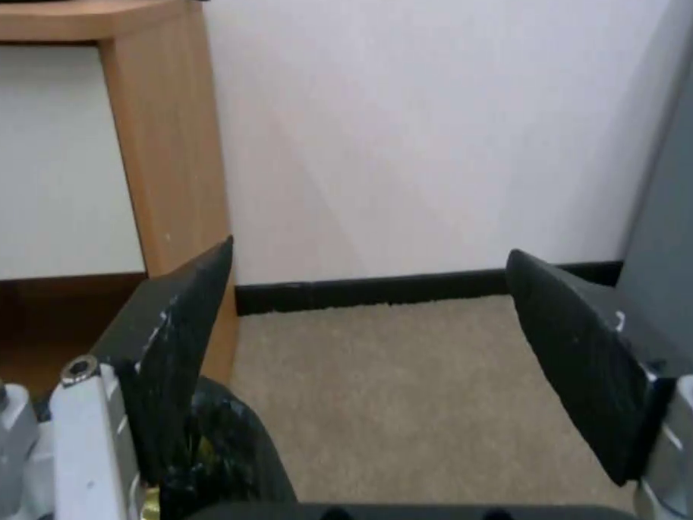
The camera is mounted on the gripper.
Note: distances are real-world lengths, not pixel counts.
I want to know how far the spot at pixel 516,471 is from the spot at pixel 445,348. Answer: Estimated: 21 centimetres.
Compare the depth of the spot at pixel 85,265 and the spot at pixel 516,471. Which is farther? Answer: The spot at pixel 516,471, it's more distant.
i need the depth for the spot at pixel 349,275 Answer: The camera is 76 centimetres from the spot at pixel 349,275.
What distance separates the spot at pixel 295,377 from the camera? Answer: 63 centimetres or so.
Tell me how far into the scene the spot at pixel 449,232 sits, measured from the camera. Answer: The depth is 74 centimetres.
